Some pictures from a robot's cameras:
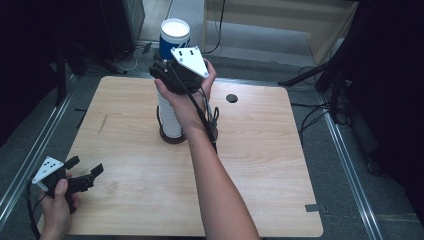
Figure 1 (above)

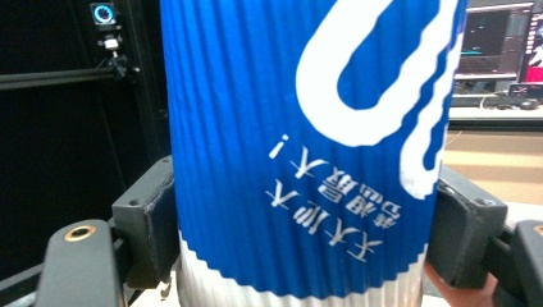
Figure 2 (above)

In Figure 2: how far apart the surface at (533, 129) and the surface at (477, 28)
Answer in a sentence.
The vector from the surface at (533, 129) to the surface at (477, 28) has a length of 82.0 centimetres.
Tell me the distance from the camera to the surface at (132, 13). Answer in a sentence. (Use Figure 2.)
Relative to the camera, the surface at (132, 13) sits at a depth of 105.7 centimetres.
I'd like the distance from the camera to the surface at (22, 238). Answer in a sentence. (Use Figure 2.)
Relative to the camera, the surface at (22, 238) sits at a depth of 84.3 centimetres.
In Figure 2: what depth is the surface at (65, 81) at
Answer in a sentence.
The surface at (65, 81) is at a depth of 93.2 centimetres.
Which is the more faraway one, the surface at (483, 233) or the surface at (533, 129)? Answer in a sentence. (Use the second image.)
Given the surface at (483, 233) and the surface at (533, 129), the farther one from the lens is the surface at (533, 129).
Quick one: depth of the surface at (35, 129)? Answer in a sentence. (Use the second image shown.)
The z-distance from the camera to the surface at (35, 129) is 87.1 centimetres.
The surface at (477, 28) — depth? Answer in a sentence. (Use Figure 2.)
Measured from the camera, the surface at (477, 28) is 139.0 centimetres away.
